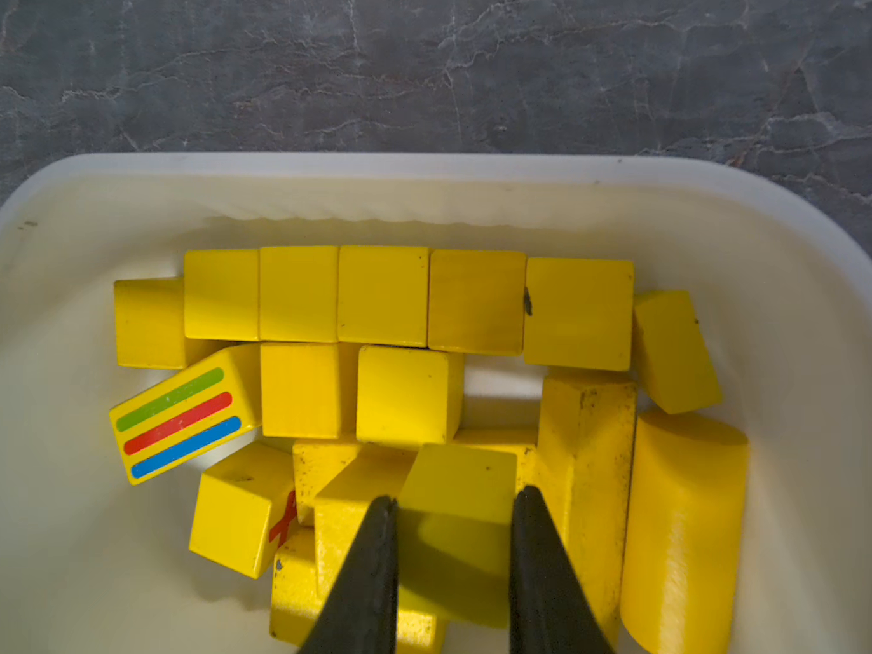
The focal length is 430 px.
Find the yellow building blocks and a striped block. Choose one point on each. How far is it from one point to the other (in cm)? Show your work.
Yellow building blocks: at (382, 294), depth ≈ 14.1 cm
Striped block: at (182, 423), depth ≈ 15.5 cm
Gap in the image plane ≈ 8.6 cm
Depth gap = 15.5 - 14.1 = 1.4 cm
Total distance = √(gap in the image plane² + depth gap²) = √(8.6² + 1.4²) = 8.7 cm
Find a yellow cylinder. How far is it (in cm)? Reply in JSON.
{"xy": [685, 539], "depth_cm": 11.9}
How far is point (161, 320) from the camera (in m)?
0.159
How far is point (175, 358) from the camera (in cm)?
15.7
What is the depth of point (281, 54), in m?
0.184
